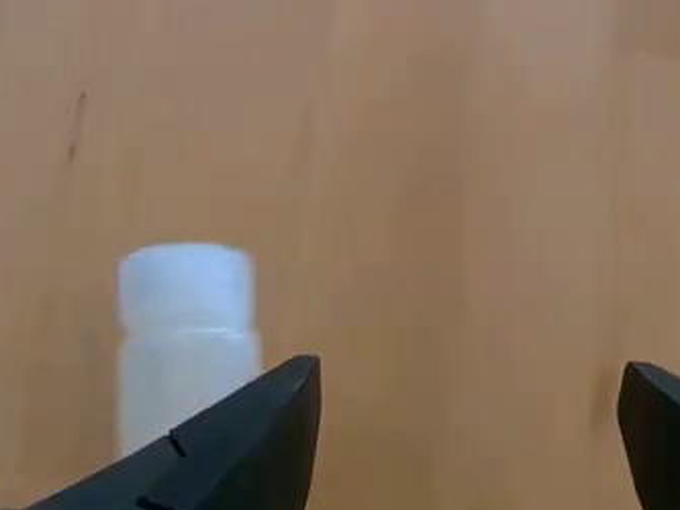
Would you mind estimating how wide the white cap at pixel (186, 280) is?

~20mm

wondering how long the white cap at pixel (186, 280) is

~32mm

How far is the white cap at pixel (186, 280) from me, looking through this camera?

~158mm

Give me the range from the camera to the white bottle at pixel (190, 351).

~158mm

